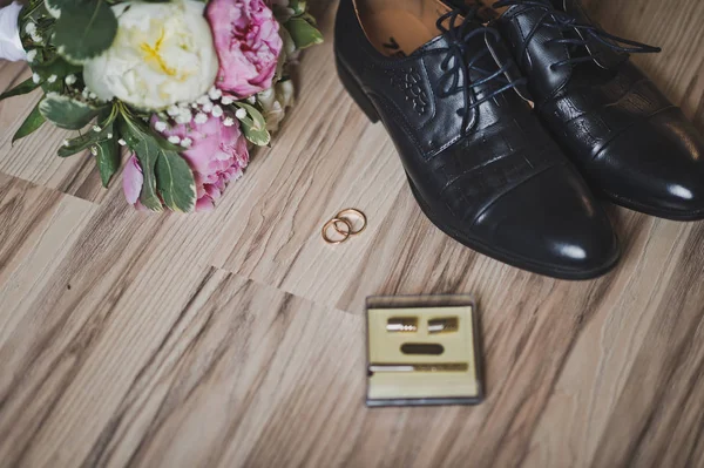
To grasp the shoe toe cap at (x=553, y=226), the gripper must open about 3.7 in.
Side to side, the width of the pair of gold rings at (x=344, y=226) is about 0.8 in.
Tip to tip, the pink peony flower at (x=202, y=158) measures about 3.8 in.
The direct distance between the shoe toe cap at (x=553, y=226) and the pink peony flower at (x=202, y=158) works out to 10.1 in.
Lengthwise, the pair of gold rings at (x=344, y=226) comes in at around 1.5 in.
